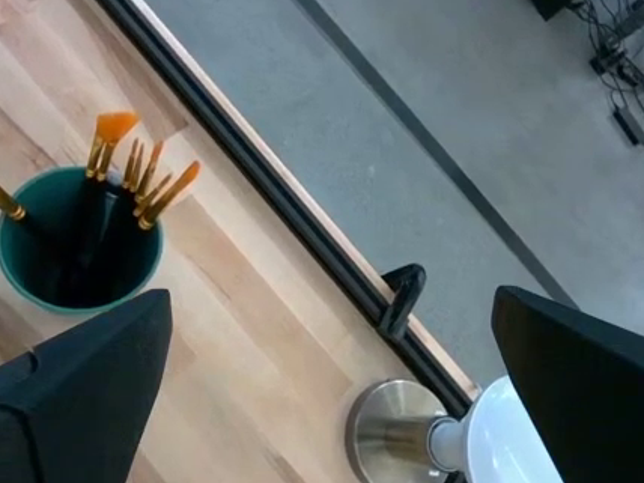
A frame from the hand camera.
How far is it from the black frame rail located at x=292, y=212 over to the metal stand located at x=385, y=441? Approx. 0.7 ft
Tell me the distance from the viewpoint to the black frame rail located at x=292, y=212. Approx. 1.5 ft
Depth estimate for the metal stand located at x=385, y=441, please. Approx. 1.4 ft
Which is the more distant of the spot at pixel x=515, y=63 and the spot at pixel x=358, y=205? The spot at pixel x=515, y=63
